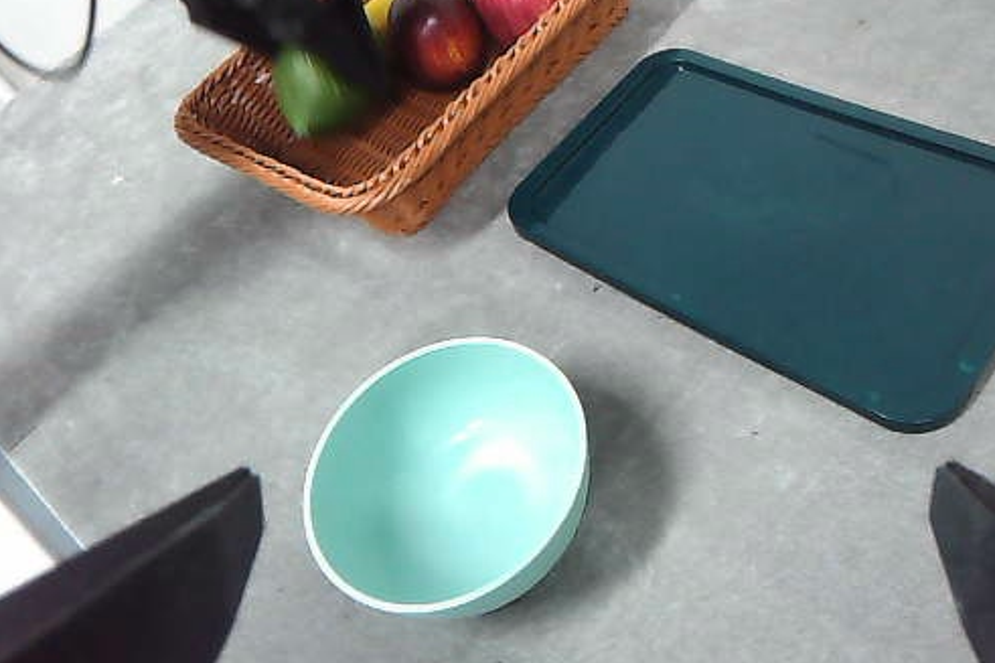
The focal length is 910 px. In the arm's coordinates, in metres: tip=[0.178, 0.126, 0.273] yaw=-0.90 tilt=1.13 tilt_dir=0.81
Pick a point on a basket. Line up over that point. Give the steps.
Basket: at (416, 177)
Spot straight below the gripper: below the image
Gap right in the image ~ -0.151 m
Gap up in the image ~ 0.302 m
Image right, in the arm's axes = (cos(yaw), sin(yaw)) = (cos(-0.90), sin(-0.90)) = (0.622, -0.783)
Image up, in the arm's axes = (-sin(yaw), cos(yaw)) = (0.783, 0.622)
Move = gap right * image right + gap up * image up = -0.151 * (0.622, -0.783) + 0.302 * (0.783, 0.622) = (0.143, 0.306) m
Goal = tip + move = (0.178, 0.126) + (0.143, 0.306) = (0.321, 0.432) m
Distance to move = sqrt(0.143**2 + 0.306**2) = 0.338 m
Lined up already (within 0.02 m)? 0.338 >= 0.02, so no
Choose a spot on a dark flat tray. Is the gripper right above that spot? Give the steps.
Dark flat tray: at (805, 228)
Spot straight below the gripper: below the image
Gap right in the image ~ 0.043 m
Gap up in the image ~ 0.270 m
Image right, in the arm's axes = (cos(yaw), sin(yaw)) = (cos(-0.90), sin(-0.90)) = (0.622, -0.783)
Image up, in the arm's axes = (-sin(yaw), cos(yaw)) = (0.783, 0.622)
Move = gap right * image right + gap up * image up = 0.043 * (0.622, -0.783) + 0.270 * (0.783, 0.622) = (0.238, 0.134) m
Goal = tip + move = (0.178, 0.126) + (0.238, 0.134) = (0.416, 0.260) m
Distance to move = sqrt(0.238**2 + 0.134**2) = 0.273 m
Lined up (within 0.02 m)? 0.273 >= 0.02, so no
